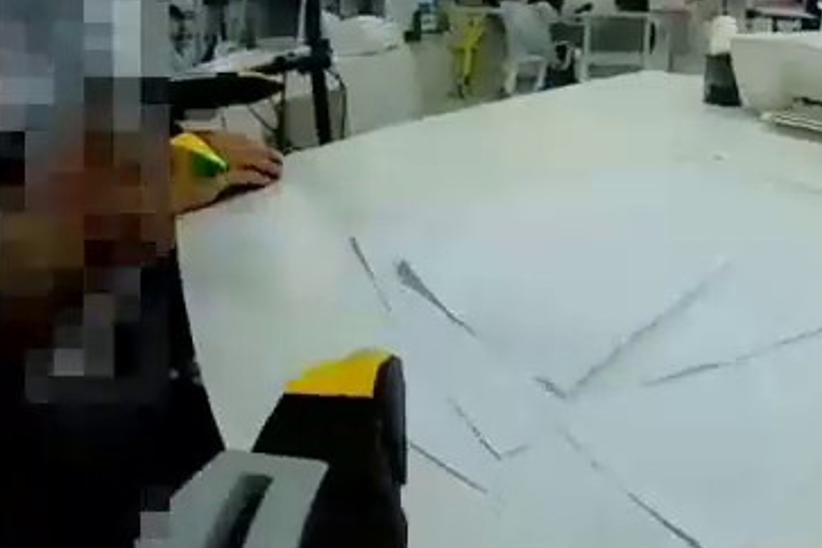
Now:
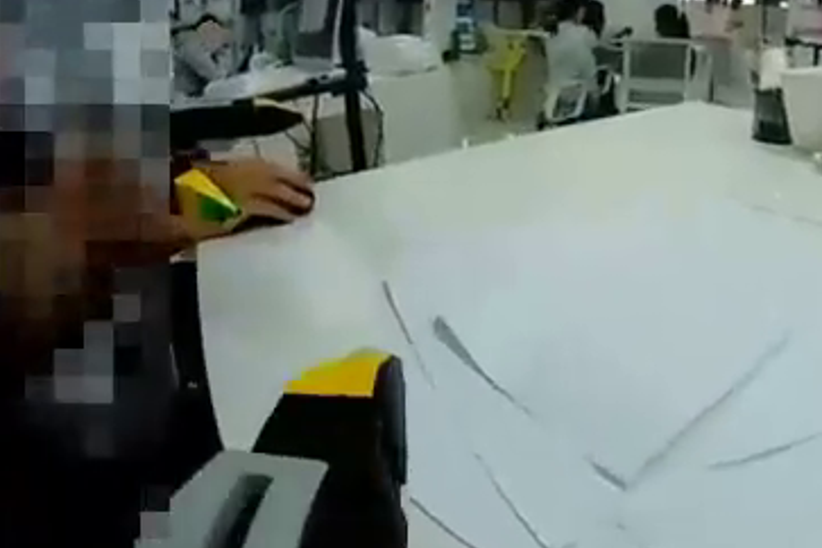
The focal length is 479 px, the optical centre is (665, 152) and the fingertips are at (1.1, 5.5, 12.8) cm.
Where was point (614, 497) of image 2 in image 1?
[558, 407]
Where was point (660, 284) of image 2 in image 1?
[609, 229]
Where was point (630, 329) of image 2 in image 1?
[579, 267]
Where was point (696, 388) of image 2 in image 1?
[637, 315]
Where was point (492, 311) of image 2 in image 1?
[452, 256]
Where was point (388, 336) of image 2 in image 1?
[357, 283]
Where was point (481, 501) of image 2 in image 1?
[438, 416]
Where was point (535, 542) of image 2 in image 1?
[487, 450]
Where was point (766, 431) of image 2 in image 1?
[704, 356]
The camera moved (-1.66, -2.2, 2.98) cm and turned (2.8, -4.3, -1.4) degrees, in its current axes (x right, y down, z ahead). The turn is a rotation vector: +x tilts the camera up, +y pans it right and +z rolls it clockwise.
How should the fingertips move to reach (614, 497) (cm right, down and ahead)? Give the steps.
Same point in image 1: (558, 407)
Lens distortion: too large to triangulate
Depth ≈ 18.1 cm
Right of the camera ≈ -2.4 cm
Down from the camera ≈ 16.2 cm
Offset = (right, down, depth) - fingertips = (-2.4, 16.2, 18.1) - (1.1, 5.5, 12.8) = (-3.5, 10.7, 5.3) cm
Between the fingers? no
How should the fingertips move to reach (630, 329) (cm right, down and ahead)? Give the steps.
Same point in image 1: (579, 267)
Lens distortion: too large to triangulate
Depth ≈ 32.0 cm
Right of the camera ≈ -2.4 cm
Down from the camera ≈ 12.5 cm
Offset = (right, down, depth) - fingertips = (-2.4, 12.5, 32.0) - (1.1, 5.5, 12.8) = (-3.5, 7.0, 19.2) cm
Between the fingers? no
